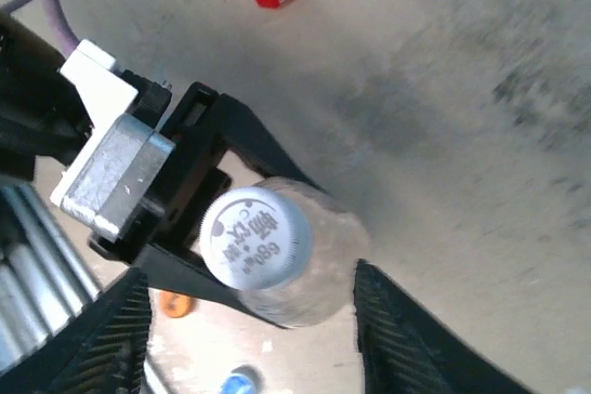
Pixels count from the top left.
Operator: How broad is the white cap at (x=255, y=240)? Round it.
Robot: 0.03 meters
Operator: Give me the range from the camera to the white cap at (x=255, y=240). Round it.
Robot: 0.12 meters
